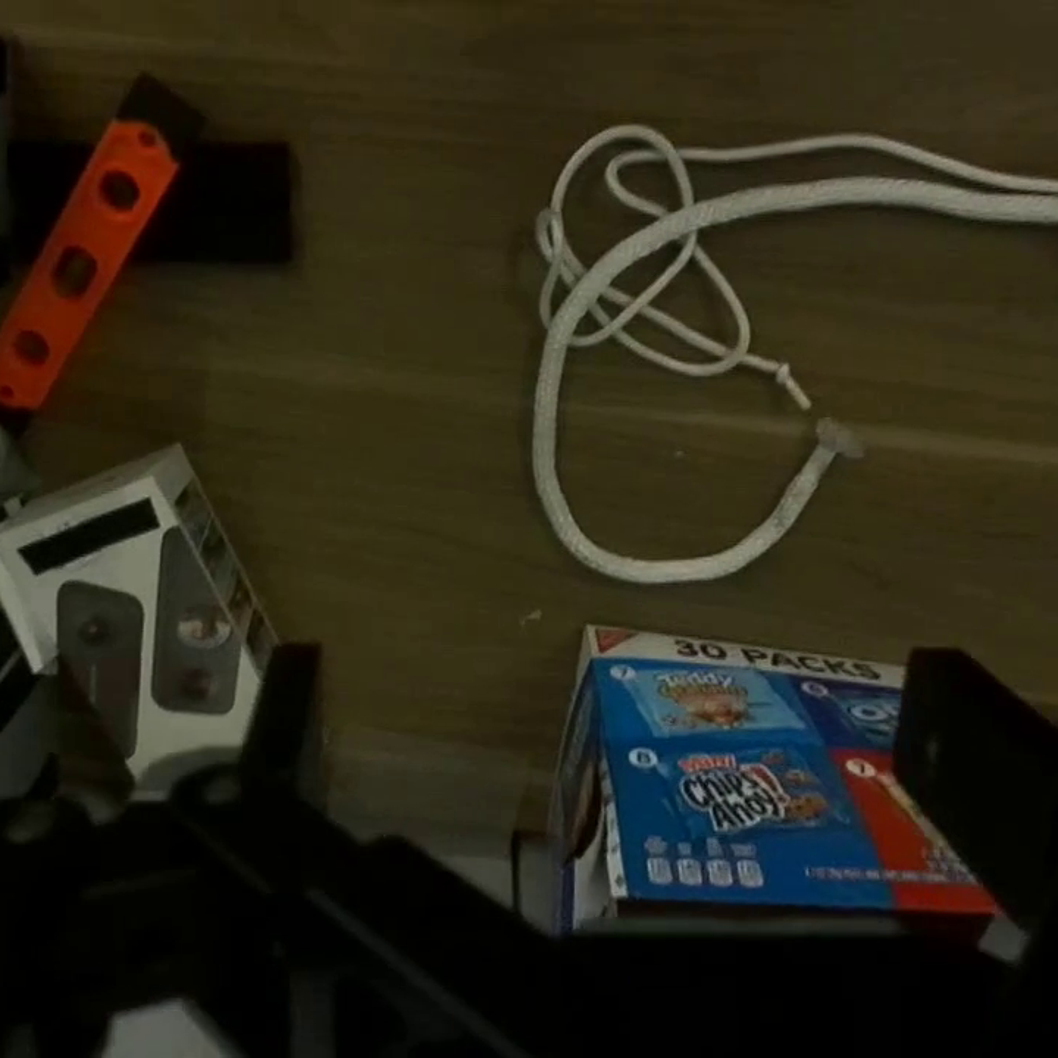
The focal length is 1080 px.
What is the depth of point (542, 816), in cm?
77.0
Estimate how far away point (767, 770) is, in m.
0.565
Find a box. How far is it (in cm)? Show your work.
Pixel: (109, 560)
Edge pixels: (49, 670), (242, 574)
Size in pixels = sqrt((242 - 49)**2 + (670 - 574)**2) = 216 px
Actual size ~ 13.7 cm
Depth = focal length * actual size / size in pixels = 1080 * 13.7 / 216 = 68.5 cm
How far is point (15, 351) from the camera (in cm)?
63.0
